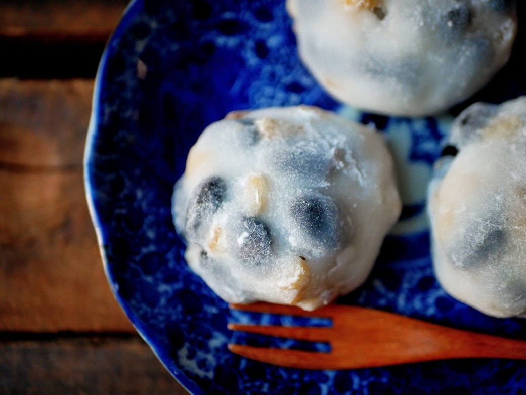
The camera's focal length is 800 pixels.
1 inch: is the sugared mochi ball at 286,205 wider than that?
Yes
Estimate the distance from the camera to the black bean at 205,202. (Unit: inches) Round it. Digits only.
7
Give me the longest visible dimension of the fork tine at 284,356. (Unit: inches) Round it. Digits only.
1
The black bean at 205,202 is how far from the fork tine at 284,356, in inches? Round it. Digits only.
2
